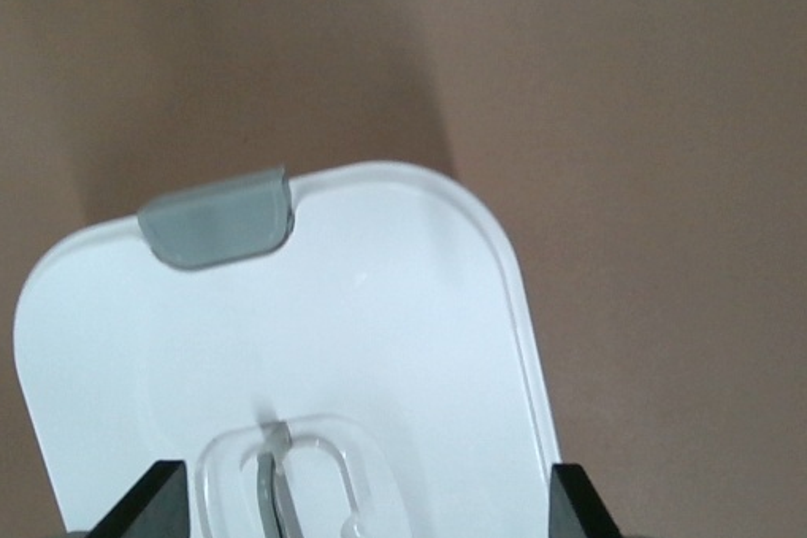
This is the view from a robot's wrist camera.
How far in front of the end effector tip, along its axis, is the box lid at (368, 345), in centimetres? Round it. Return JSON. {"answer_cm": 10}
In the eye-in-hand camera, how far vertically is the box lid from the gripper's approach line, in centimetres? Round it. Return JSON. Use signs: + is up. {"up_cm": 2}
